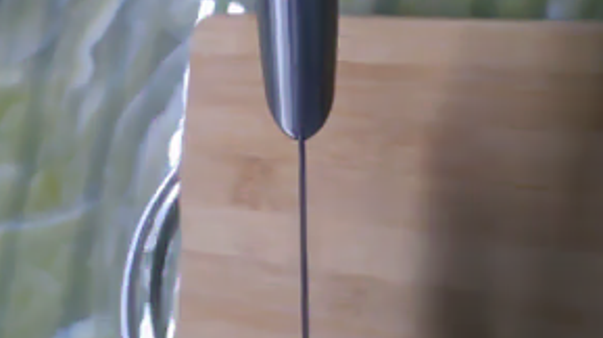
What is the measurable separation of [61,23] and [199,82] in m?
0.092

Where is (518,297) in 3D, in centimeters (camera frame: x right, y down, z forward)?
(7.7, 4.5, 33.2)

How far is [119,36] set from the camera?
0.426m

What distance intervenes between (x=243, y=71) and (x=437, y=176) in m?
0.092

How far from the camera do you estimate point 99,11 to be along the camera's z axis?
1.413ft

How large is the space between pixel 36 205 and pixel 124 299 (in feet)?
0.228

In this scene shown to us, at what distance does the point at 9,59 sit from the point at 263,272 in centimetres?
17.3

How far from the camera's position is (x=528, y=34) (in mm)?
332

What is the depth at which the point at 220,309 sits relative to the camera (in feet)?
1.258

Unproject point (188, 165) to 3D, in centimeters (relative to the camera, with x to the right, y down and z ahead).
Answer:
(-4.7, -0.1, 39.0)

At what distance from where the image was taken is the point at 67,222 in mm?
438

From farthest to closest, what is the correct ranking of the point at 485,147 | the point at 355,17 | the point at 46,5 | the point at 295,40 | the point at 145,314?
the point at 46,5, the point at 145,314, the point at 355,17, the point at 485,147, the point at 295,40

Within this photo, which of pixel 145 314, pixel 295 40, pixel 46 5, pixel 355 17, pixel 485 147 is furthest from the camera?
pixel 46 5

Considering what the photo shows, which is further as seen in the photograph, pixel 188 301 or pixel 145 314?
pixel 145 314

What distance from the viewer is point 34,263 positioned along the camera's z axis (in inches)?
17.56

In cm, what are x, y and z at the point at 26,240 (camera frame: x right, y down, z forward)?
(-12.9, 3.4, 44.8)

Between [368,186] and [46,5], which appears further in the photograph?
[46,5]

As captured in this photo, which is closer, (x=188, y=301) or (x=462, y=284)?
(x=462, y=284)

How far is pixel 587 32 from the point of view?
0.324m

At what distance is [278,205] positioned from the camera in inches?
14.68

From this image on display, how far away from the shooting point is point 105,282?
0.429m

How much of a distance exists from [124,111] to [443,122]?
15.5 cm

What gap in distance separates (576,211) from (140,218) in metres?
0.192
